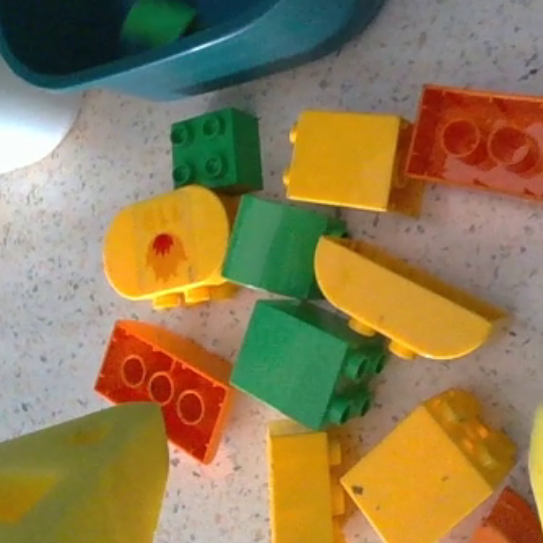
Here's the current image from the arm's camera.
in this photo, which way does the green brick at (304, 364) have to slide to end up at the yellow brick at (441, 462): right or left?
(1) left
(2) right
2
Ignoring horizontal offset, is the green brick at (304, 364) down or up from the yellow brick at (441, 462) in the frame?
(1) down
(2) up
2
